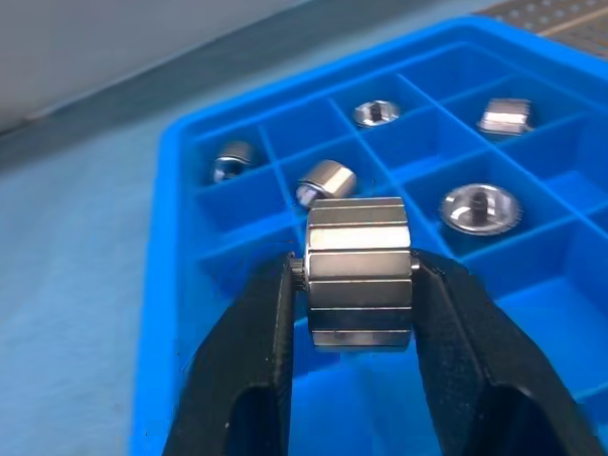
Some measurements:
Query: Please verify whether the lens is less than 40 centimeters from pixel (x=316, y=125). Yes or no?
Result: yes
